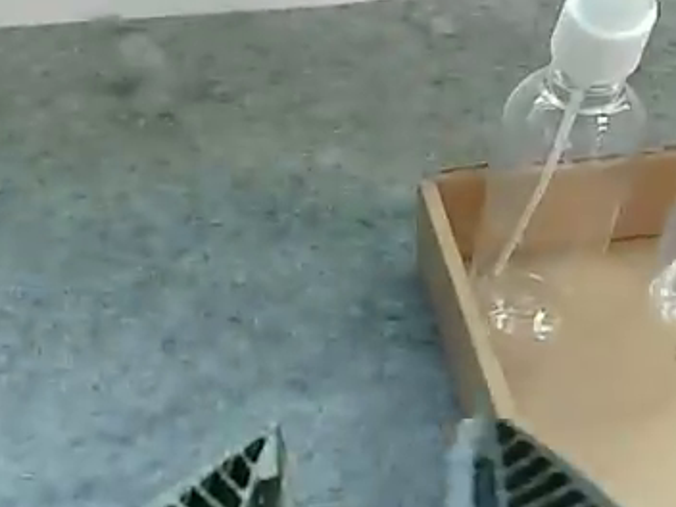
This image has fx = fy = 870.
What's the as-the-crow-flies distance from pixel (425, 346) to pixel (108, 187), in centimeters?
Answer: Roughly 14.4cm in a straight line.
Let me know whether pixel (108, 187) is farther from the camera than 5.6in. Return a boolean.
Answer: True
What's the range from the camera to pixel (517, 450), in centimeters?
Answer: 12.0cm, roughly.
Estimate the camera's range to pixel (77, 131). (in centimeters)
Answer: The depth is 37.0cm.
